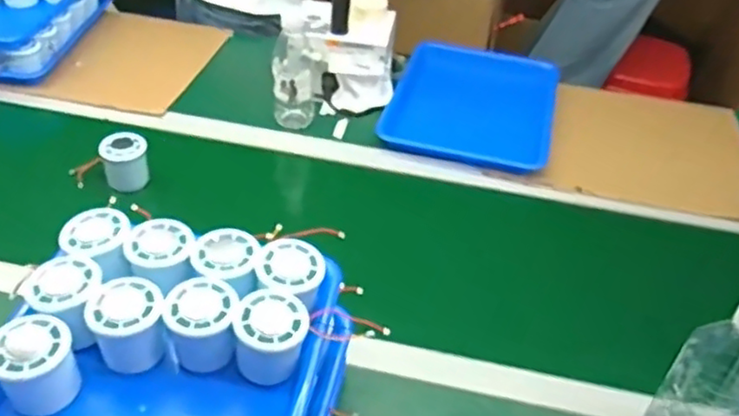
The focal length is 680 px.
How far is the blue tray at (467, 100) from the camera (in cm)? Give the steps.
Edges: (382, 110), (551, 143)
True span: about 27.9 cm
Span in the image = sqrt((551 - 382)^2 + (143 - 110)^2) = 172 px
Distance from the camera = focal length * true span / span in the image = 680 * 27.9 / 172 = 110.3 cm
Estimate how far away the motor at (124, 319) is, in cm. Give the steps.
Edges: (124, 277), (124, 374)
True span: about 7.9 cm
Span in the image = 374 - 277 = 97 px
Distance from the camera = focal length * true span / span in the image = 680 * 7.9 / 97 = 55.4 cm
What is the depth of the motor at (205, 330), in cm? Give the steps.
Edges: (200, 276), (200, 373)
True span: about 7.9 cm
Span in the image = 373 - 276 = 97 px
Distance from the camera = focal length * true span / span in the image = 680 * 7.9 / 97 = 55.4 cm
